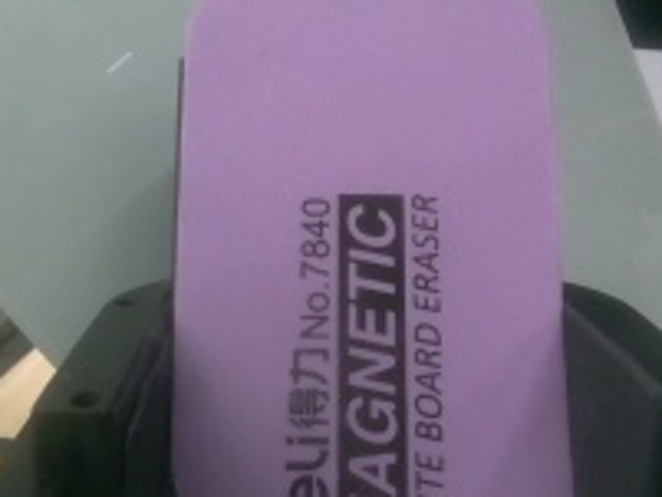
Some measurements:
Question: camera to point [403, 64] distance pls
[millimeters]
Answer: Approximately 93 mm.

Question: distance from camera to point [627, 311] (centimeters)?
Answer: Approximately 9.0 cm.

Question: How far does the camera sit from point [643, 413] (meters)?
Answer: Approximately 0.073 m.

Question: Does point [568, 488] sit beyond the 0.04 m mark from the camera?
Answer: Yes.

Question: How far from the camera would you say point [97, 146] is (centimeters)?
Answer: Approximately 13.2 cm.

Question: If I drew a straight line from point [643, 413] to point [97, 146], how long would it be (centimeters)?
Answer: Approximately 10.2 cm.

